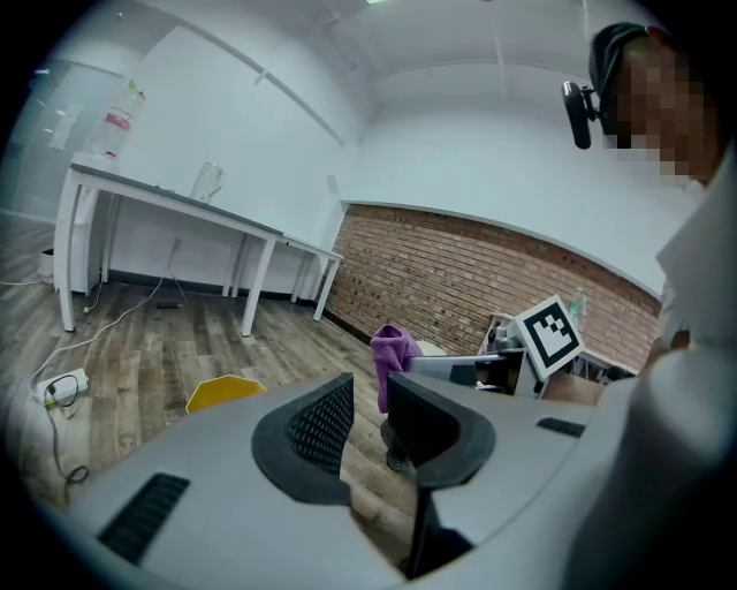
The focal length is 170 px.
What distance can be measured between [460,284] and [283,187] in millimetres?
1876

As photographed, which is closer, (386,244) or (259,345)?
(259,345)

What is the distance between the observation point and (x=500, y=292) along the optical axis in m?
1.175

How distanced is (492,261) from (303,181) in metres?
1.964

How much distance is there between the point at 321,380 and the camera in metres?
0.095

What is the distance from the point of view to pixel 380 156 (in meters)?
1.773

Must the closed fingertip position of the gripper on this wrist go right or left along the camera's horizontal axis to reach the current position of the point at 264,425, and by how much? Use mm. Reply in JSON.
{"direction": "left", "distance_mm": 46}

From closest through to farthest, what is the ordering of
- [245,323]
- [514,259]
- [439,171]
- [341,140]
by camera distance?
1. [245,323]
2. [514,259]
3. [439,171]
4. [341,140]

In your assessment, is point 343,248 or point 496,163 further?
point 343,248

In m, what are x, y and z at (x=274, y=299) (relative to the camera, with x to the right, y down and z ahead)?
(-1.102, 0.108, 1.897)

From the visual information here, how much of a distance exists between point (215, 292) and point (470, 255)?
231.5cm

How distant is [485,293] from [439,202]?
871mm

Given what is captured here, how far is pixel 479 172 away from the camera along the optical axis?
119.9 cm

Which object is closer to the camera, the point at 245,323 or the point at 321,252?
the point at 245,323

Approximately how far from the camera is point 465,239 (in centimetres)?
135.1

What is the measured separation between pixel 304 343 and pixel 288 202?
4.577 ft

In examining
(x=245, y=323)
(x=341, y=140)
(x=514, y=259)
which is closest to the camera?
(x=245, y=323)

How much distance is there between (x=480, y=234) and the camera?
1286 mm

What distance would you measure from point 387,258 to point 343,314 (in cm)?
77.6

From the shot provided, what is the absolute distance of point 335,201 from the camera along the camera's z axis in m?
1.993

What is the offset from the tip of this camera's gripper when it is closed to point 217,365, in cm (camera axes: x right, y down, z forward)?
(-77.6, 33.3, 56.4)

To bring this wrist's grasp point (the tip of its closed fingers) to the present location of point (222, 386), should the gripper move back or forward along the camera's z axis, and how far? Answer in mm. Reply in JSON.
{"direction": "forward", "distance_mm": 261}

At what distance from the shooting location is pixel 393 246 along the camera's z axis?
1.704 meters

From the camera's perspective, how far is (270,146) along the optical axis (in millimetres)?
1199

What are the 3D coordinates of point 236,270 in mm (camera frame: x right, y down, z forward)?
(-1265, -189, 1430)

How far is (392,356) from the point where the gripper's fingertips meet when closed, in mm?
64

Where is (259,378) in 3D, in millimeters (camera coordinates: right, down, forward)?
(-561, 458, 754)
